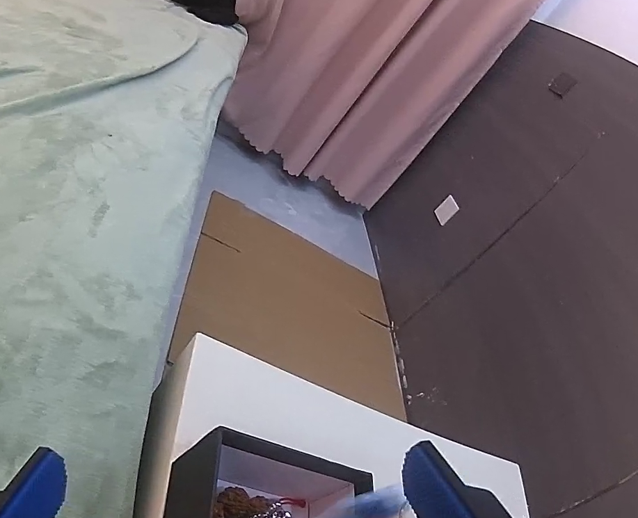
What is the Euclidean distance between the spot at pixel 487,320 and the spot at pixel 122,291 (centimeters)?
98.7 cm.
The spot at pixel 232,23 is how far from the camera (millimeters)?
1163 mm.
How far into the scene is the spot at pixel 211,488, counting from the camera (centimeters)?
15.7 cm.
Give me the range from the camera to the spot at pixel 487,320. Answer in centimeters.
106.3 cm.
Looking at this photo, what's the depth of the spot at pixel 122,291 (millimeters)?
281 mm.
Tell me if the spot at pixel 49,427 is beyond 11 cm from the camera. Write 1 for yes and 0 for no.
1
